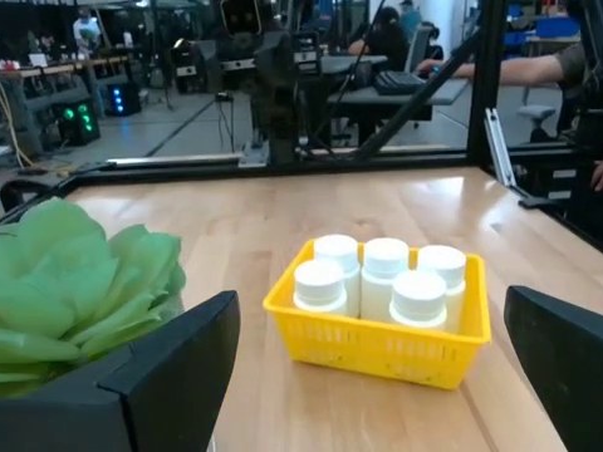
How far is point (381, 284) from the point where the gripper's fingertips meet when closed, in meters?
0.223

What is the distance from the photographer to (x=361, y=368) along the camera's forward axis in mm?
310

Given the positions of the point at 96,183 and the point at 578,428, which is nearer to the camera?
the point at 578,428

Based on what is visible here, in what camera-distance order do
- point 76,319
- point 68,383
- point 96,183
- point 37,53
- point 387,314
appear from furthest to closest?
point 37,53 > point 96,183 > point 387,314 > point 76,319 > point 68,383

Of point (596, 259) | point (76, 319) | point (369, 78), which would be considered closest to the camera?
point (76, 319)

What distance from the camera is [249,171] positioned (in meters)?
0.789

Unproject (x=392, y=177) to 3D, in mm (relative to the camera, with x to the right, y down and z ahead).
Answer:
(174, -92, 763)

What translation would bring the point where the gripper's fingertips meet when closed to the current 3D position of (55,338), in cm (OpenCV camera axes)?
(-10.1, 1.8, 3.4)

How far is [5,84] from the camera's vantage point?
396.8 cm

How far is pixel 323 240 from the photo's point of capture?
1.144 ft

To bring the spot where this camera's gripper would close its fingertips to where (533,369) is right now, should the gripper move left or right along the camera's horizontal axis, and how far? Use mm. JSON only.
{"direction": "right", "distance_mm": 35}

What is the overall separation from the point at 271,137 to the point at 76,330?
2.173 feet

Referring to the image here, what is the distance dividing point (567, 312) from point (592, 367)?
1.3cm

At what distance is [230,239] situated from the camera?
552 mm

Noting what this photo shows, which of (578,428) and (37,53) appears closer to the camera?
(578,428)

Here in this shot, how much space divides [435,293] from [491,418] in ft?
0.309

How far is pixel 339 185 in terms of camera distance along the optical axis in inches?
28.97

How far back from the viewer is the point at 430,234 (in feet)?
1.755

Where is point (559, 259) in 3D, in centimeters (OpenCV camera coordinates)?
(30.4, 3.9, 45.4)

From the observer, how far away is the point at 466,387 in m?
0.295

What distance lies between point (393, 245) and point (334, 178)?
0.441 metres

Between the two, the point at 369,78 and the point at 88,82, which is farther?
the point at 88,82

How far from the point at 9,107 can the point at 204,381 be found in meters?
4.917

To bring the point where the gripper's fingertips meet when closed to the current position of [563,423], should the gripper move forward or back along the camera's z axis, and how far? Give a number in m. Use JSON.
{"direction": "back", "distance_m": 0.029}

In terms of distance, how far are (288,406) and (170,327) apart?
0.774ft

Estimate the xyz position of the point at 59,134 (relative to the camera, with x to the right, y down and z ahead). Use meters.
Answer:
(-2.441, -0.923, 4.301)

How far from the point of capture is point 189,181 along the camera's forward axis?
2.573 feet
